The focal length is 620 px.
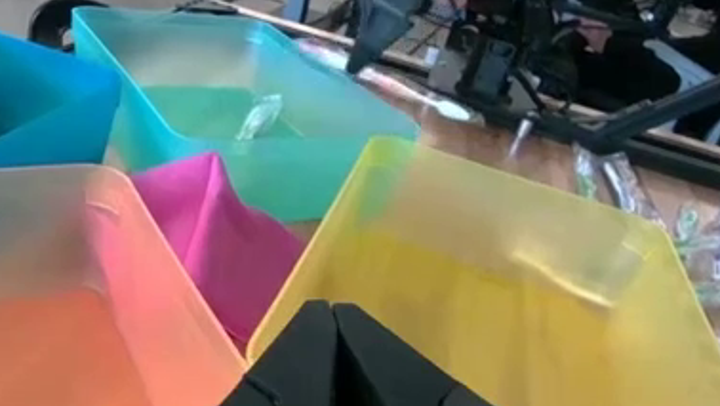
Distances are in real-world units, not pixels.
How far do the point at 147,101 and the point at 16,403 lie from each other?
223 mm

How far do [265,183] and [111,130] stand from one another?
0.132 meters

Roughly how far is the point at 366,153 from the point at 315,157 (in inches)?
1.73

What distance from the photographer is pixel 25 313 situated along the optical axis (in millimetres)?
304

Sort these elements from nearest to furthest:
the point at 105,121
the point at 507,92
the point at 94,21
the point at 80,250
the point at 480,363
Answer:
the point at 80,250, the point at 480,363, the point at 105,121, the point at 94,21, the point at 507,92

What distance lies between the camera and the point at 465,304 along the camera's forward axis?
0.436m

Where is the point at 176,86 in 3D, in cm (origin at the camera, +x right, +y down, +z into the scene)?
(-20.9, -13.2, 68.3)

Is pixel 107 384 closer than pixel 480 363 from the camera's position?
Yes

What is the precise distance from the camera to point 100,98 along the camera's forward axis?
42.1 centimetres

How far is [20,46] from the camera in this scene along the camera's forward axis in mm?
455

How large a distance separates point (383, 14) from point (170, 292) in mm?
409

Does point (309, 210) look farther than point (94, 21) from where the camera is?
No

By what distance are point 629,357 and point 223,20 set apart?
0.533 m

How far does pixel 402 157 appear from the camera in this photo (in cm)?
46.4

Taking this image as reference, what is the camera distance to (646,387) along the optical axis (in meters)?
0.375

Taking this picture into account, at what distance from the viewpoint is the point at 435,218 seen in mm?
479

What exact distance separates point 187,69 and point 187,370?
510mm

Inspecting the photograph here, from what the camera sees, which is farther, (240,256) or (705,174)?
(705,174)

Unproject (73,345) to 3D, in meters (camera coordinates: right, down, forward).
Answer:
(-0.146, 0.073, 0.295)

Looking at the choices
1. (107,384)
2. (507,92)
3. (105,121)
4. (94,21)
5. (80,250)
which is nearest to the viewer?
(107,384)

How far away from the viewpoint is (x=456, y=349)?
1.269 feet

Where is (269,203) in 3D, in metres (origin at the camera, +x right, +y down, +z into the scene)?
(-0.067, 0.000, 0.449)

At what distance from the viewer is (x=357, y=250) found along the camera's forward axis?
1.465 ft
